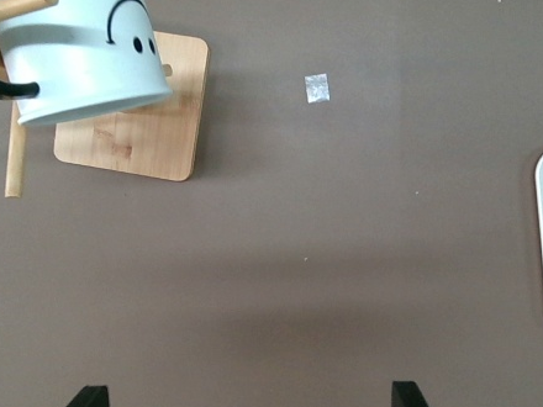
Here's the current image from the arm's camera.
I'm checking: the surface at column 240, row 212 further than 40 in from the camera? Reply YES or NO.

NO

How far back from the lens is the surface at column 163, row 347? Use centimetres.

roughly 56.8 cm

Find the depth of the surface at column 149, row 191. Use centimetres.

roughly 55.6 cm

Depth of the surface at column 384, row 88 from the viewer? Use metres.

roughly 0.525 m

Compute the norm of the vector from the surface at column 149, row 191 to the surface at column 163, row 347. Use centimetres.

roughly 18.5 cm

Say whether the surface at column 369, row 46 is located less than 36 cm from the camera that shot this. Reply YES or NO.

NO

